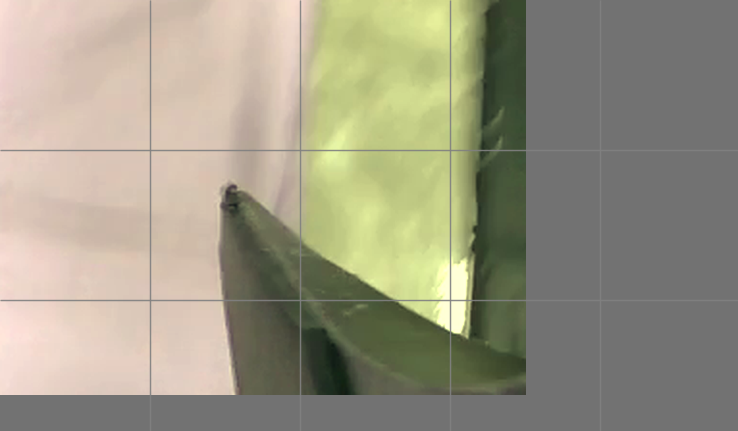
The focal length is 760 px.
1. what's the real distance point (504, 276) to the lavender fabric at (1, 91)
Estimated: 21.6 cm.
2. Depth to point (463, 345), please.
Somewhere near 8.5 cm.
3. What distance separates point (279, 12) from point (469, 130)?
8.6 cm
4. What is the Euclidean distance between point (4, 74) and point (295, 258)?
Estimated: 24.6 cm.
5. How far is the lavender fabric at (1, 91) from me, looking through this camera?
Looks like 31.8 cm.
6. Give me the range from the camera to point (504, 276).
Estimated at 30.1 cm.
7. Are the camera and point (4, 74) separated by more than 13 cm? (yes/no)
Yes
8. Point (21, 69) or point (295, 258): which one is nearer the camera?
The closer one is point (295, 258).
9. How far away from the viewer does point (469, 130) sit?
Somewhere near 30.3 cm.
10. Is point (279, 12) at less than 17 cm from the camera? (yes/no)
No
